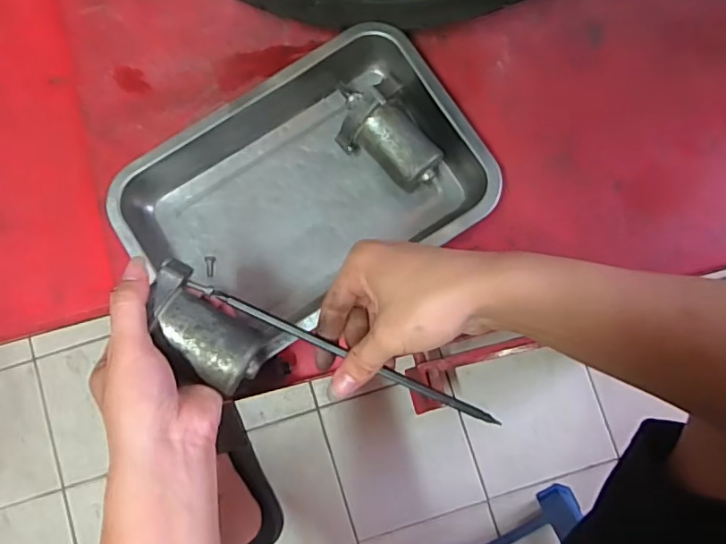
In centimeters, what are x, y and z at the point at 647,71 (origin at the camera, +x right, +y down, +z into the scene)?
(27.3, -19.2, 52.8)

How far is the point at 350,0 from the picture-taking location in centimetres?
48.5

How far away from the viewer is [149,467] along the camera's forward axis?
0.316m

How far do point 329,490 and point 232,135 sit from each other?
1.750ft

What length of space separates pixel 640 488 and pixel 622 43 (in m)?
0.403

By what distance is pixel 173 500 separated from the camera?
0.315 m

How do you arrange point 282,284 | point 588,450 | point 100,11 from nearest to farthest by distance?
point 282,284 < point 100,11 < point 588,450

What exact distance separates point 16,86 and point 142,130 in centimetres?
14.0

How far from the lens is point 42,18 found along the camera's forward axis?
563mm

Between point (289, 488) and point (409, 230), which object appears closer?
point (409, 230)

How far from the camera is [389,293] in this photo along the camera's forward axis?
1.092 ft

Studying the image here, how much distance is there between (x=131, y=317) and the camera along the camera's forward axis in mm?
341

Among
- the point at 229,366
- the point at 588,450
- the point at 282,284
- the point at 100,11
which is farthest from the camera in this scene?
the point at 588,450

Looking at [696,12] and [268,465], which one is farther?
[268,465]

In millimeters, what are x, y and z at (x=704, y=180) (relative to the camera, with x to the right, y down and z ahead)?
(314, -84, 508)

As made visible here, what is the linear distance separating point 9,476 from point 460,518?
2.220 feet

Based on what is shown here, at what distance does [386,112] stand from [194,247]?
0.215 metres

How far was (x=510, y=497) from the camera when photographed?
788 mm

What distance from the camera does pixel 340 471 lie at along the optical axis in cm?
80.5

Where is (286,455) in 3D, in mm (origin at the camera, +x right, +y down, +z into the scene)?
(-113, 272, 817)

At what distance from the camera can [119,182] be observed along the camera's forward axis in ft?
1.572

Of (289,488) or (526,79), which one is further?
(289,488)

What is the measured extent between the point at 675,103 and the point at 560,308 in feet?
1.123
